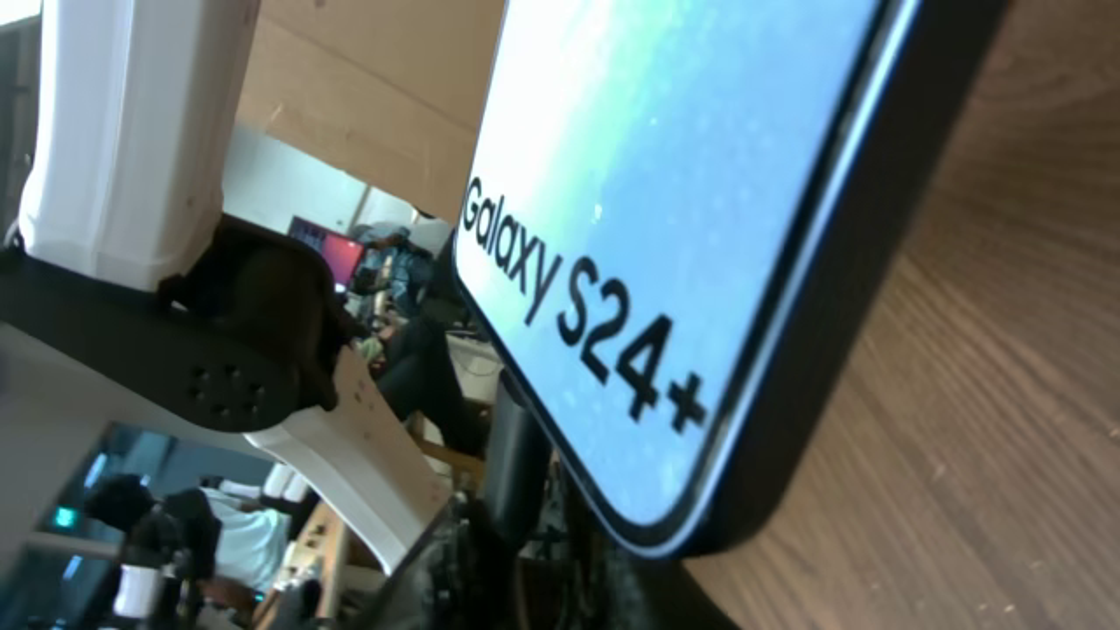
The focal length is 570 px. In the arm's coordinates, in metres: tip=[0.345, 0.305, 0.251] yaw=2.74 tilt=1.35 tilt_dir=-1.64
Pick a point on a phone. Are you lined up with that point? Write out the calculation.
Phone: pixel (713, 132)
Spot straight below the gripper: below the picture
Gap right in the picture: about 0.066 m
Gap up in the picture: about 0.000 m
Picture right, in the arm's axes = (cos(yaw), sin(yaw)) = (cos(2.74), sin(2.74)) = (-0.920, 0.391)
Picture up, in the arm's axes = (-sin(yaw), cos(yaw)) = (-0.391, -0.920)
Move = gap right * picture right + gap up * picture up = 0.066 * (-0.920, 0.391) + 0.000 * (-0.391, -0.920) = (-0.061, 0.026) m
Target = tip + move = (0.345, 0.305) + (-0.061, 0.026) = (0.284, 0.331) m
Length of the move = sqrt((-0.061)^2 + 0.026^2) = 0.066 m
Lined up (within 0.02 m)? 0.066 >= 0.02, so no
